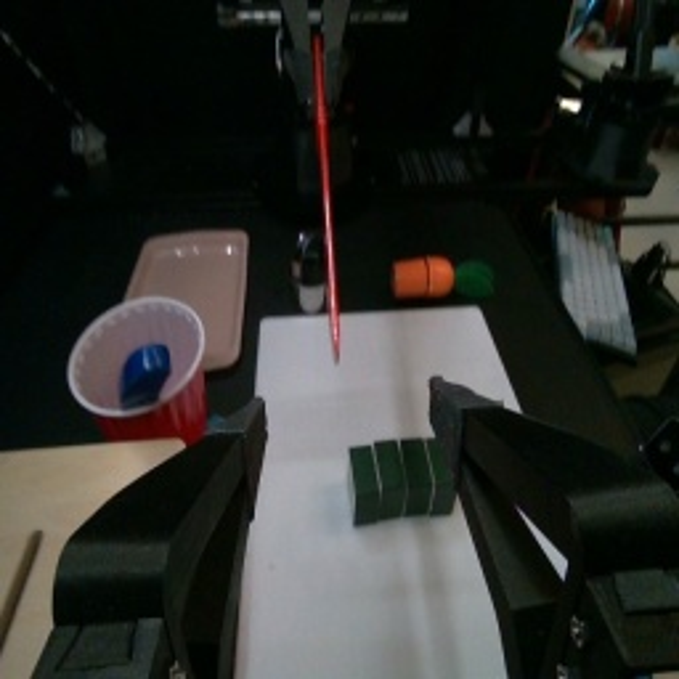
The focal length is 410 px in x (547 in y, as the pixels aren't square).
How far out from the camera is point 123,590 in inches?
2.27

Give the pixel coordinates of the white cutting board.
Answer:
[359, 598]

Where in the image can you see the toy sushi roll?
(401, 478)
